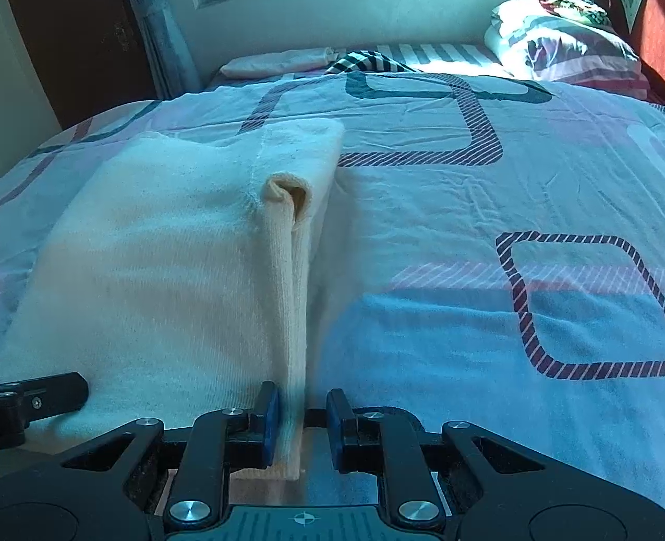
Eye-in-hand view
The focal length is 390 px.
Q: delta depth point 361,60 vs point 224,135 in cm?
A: 48.1 cm.
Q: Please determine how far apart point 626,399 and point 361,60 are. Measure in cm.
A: 93.3 cm.
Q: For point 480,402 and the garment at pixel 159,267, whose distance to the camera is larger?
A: The garment at pixel 159,267.
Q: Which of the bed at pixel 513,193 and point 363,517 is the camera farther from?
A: The bed at pixel 513,193.
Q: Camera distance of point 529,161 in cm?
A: 28.6 cm.
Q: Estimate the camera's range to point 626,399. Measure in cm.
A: 13.4 cm.
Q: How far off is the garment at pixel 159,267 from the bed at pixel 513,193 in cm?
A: 23.5 cm.
